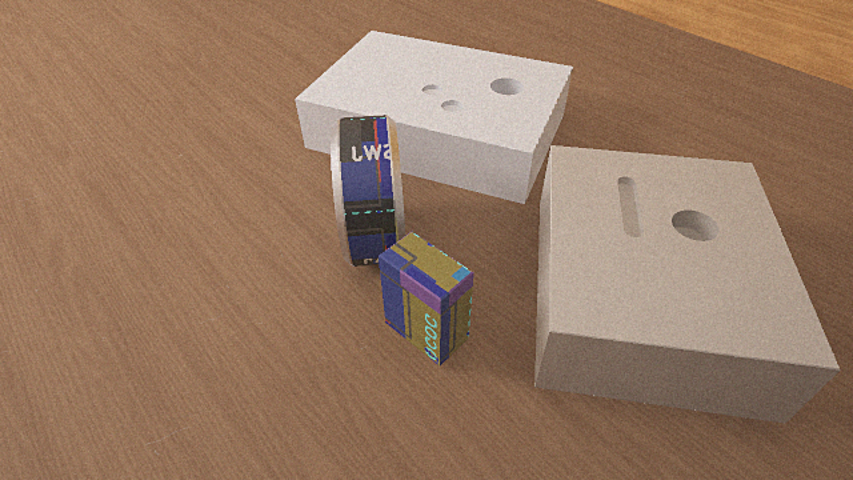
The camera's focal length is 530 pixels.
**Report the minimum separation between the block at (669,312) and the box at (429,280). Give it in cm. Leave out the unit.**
3.6

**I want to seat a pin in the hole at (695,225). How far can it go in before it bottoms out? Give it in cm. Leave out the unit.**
1.3

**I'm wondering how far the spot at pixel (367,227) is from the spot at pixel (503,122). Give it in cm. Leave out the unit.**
13.9

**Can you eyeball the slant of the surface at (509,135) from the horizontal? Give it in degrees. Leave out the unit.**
0

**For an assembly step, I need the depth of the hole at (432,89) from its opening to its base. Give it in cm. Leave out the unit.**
0.4

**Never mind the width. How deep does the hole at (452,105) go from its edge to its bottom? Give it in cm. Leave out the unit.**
0.4

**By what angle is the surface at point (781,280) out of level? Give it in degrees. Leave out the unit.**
0

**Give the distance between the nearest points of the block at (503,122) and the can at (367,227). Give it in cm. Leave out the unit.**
2.8

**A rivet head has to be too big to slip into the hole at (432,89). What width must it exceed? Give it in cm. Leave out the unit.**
1.5

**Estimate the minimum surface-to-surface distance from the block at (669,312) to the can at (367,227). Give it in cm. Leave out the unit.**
7.5

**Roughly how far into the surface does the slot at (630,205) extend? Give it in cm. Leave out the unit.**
0.5

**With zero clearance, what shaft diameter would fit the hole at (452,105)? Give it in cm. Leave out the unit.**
1.5

